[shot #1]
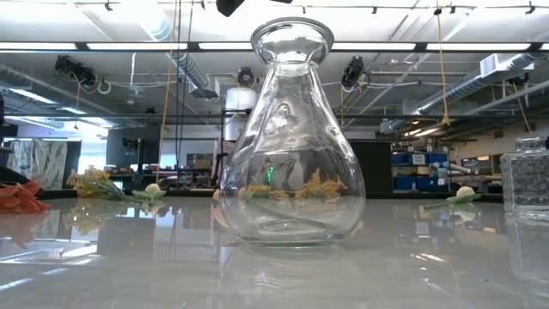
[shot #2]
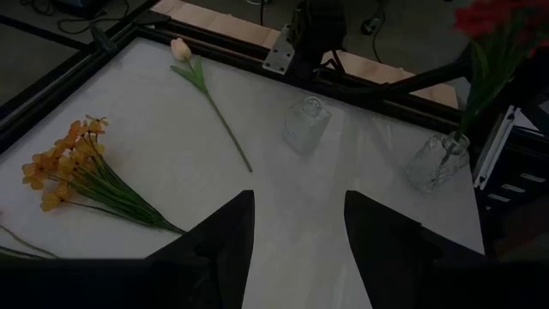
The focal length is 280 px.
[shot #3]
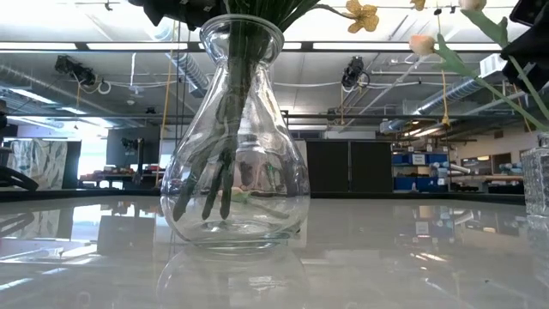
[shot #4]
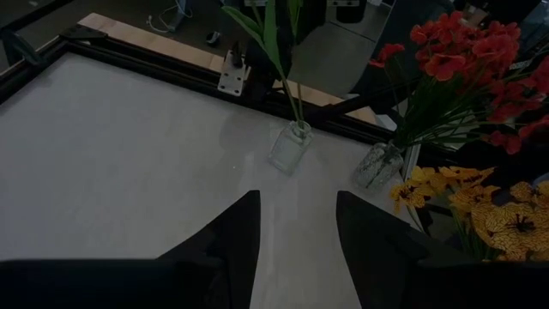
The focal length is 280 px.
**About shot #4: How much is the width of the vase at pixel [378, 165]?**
6.2cm.

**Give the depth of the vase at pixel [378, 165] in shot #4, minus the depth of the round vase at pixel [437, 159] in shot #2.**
9.0cm.

